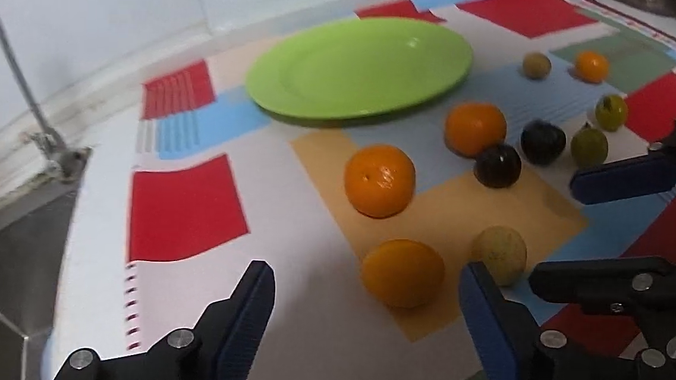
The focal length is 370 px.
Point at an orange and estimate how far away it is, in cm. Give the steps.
Position in the image: (378, 174)
Opposite edges: (379, 144), (379, 218)
Apparent size = 218 - 144 = 74 px
Physical size ~ 4.1 cm
Depth = focal length * physical size / apparent size = 370 * 4.1 / 74 = 20.5 cm
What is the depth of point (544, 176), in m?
0.217
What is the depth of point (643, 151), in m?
0.221
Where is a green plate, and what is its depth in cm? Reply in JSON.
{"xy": [345, 69], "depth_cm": 35.2}
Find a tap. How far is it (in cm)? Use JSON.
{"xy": [61, 158], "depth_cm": 29.8}
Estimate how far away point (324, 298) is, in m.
0.174
